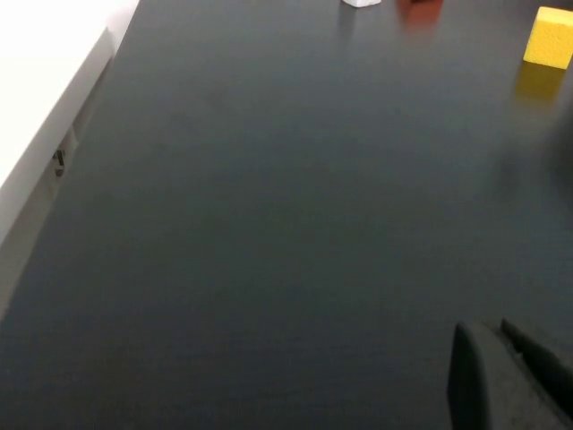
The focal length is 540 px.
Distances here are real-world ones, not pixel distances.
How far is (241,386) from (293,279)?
64 mm

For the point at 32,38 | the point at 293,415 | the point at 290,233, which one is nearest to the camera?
the point at 293,415

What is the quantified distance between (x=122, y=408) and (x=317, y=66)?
12.47 inches

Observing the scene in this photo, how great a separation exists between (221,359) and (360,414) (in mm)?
60

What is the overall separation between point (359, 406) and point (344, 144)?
7.43 inches

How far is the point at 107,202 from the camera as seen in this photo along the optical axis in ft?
0.989

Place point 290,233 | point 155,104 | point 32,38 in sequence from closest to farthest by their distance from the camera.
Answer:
point 290,233 < point 155,104 < point 32,38

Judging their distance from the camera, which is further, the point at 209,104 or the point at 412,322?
the point at 209,104

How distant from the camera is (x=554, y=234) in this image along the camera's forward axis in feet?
0.952

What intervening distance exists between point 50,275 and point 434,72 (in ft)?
1.079

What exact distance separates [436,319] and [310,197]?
0.104m

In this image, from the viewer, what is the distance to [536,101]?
1.323 feet

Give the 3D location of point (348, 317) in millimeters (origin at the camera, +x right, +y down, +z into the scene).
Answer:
(30, 44, 247)

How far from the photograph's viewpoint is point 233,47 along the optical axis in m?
0.459

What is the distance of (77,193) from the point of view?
30.6cm

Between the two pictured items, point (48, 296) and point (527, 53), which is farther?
point (527, 53)

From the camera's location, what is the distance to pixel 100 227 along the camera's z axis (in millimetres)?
286

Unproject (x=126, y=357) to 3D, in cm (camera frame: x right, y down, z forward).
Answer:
(-6.5, 5.6, 22.4)

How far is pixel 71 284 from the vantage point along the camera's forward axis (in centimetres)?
25.5

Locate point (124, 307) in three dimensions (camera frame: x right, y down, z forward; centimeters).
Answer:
(-7.2, 3.9, 24.6)

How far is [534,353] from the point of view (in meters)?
0.095

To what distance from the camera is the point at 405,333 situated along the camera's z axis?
0.240m

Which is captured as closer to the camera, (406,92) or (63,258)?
(63,258)
